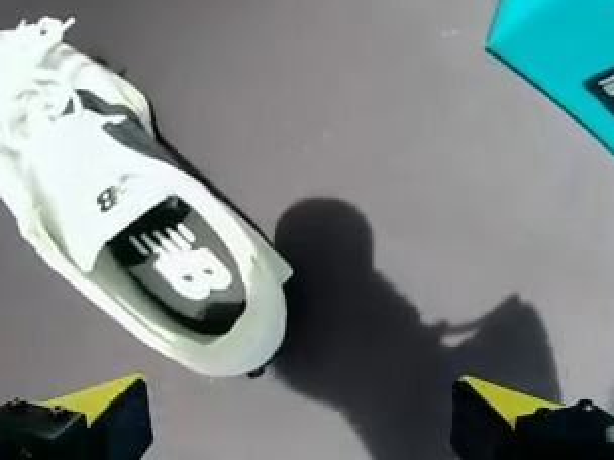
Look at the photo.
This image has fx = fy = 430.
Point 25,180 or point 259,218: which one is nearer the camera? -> Point 25,180
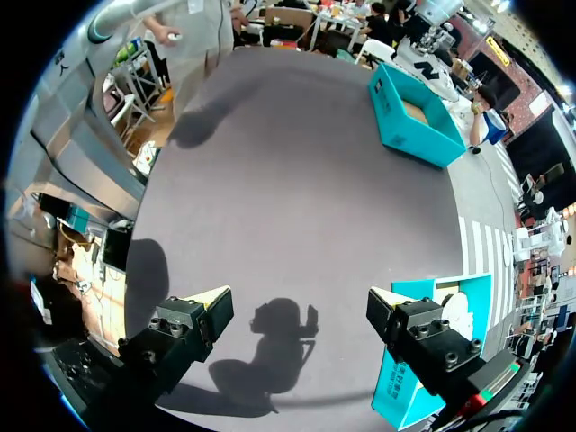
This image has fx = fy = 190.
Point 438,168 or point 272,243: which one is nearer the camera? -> Point 272,243
